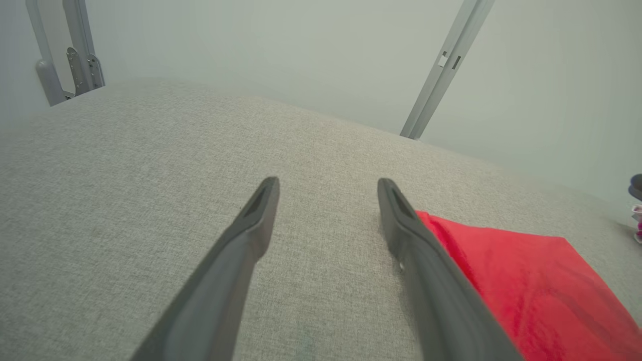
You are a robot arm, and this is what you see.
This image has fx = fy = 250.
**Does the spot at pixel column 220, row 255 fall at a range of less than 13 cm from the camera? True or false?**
true

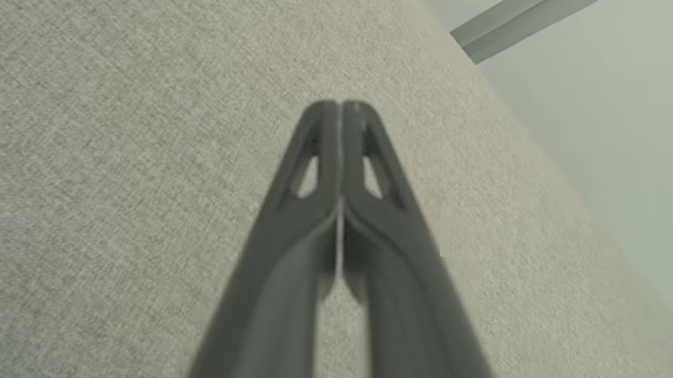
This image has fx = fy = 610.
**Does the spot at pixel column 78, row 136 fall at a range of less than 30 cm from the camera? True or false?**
true

